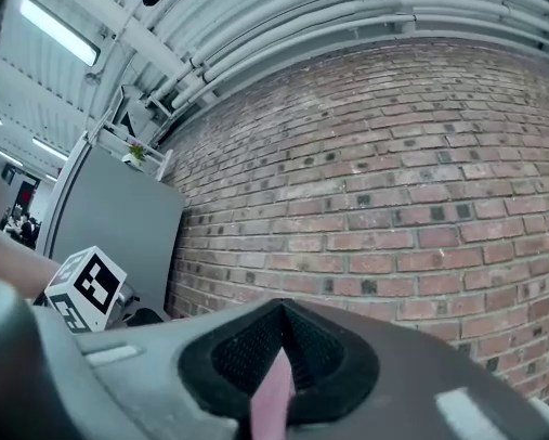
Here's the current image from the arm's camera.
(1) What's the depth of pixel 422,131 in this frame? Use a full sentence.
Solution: The distance from the camera to pixel 422,131 comes out to 384 mm.
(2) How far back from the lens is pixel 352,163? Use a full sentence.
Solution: The camera is separated from pixel 352,163 by 482 mm.
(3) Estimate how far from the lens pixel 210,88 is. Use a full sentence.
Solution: Pixel 210,88 has a depth from the camera of 1086 mm.
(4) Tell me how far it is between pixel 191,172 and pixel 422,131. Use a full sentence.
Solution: Pixel 422,131 lies at a distance from pixel 191,172 of about 1228 mm.
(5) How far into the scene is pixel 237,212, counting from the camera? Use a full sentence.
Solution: The scene depth at pixel 237,212 is 663 mm.
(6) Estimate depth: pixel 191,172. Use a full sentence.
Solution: Pixel 191,172 is at a depth of 1017 mm.
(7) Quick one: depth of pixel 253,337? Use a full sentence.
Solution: Pixel 253,337 sits 75 mm from the camera.
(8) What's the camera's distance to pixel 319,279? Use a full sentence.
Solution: Pixel 319,279 lies at roughly 427 mm from the camera.
